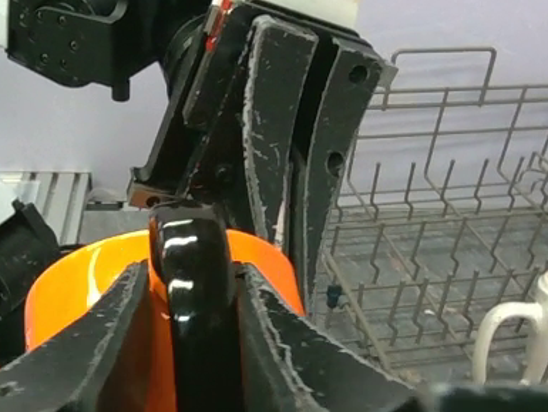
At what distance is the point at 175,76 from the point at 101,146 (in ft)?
1.821

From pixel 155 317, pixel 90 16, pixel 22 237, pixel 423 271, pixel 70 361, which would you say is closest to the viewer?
pixel 70 361

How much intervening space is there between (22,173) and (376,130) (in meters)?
0.472

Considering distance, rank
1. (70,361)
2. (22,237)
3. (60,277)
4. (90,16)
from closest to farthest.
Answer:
(70,361) → (60,277) → (90,16) → (22,237)

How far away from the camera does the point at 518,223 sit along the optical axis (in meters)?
0.826

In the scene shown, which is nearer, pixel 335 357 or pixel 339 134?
pixel 335 357

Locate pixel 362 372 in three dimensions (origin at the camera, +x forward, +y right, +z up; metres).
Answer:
(0.083, 0.011, -0.022)

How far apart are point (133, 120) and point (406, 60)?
34.8cm

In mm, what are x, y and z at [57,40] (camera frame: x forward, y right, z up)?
(312, -114, 87)

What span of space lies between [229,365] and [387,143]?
718 mm

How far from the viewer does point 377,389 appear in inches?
2.97

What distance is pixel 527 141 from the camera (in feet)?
2.801

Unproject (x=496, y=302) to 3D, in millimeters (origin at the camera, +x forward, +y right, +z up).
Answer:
(686, 232, -103)

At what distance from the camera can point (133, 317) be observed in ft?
0.348

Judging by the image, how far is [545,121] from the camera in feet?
2.762

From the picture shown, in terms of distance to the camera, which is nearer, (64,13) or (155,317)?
(155,317)

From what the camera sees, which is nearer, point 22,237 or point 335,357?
point 335,357

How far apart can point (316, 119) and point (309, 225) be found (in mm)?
38

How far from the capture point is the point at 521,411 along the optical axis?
3.5 cm

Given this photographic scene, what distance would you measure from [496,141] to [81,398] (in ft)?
2.763

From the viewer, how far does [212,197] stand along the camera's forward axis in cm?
24.3

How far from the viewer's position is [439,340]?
64.0 centimetres

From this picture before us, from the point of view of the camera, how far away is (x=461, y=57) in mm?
779
